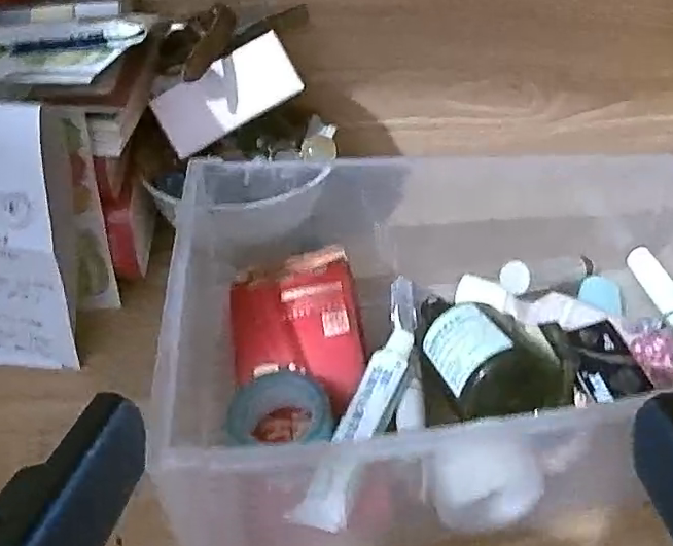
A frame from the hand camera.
Q1. Estimate how far from the lens the white tube at 381,384 is. Round it.
A1. about 23 centimetres

Q2. Tell me the distance from the viewpoint to the spot at pixel 485,293. Round it.
A2. about 29 centimetres

Q3. How far away does the dark green bottle at 484,368 sit from the point where this was shot? Round it.
A3. about 21 centimetres

Q4. how far is the dark green bottle at 484,368 from the red packet at 300,322 in real life
Round it.
A4. about 8 centimetres

Q5. What's the depth to the spot at pixel 5,250? Round it.
A5. about 24 centimetres

Q6. If you measured from the camera, how much farther would the red packet at 300,322 be than the tape roll at 278,411? Round it.
A6. about 4 centimetres

Q7. Depth of the spot at pixel 589,92 minus depth of the spot at pixel 398,375? Round it.
A7. about 17 centimetres

